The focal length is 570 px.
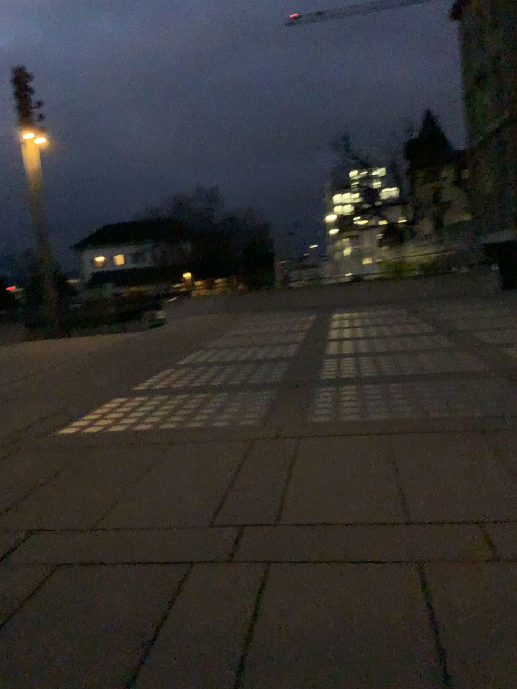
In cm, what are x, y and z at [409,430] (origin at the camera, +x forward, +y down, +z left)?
(482, 79, -128)

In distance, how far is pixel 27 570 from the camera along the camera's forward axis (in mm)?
3004

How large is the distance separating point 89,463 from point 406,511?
2.63 meters

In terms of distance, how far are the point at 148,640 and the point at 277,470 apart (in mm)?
1922

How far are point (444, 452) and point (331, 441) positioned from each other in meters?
0.91

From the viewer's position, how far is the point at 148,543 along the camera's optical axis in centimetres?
319

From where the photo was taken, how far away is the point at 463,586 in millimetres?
2527

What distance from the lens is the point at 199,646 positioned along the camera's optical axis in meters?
2.28

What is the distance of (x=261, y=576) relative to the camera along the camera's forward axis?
9.04 ft

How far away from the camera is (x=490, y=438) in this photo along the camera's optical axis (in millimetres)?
4434

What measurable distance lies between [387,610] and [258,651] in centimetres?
58

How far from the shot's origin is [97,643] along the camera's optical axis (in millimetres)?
2354

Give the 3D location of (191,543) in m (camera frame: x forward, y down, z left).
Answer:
(3.14, 1.13, 0.36)

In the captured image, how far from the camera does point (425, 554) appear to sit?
2.83 m

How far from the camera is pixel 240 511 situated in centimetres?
352

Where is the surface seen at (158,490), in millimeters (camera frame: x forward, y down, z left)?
(3986, 1061, 683)
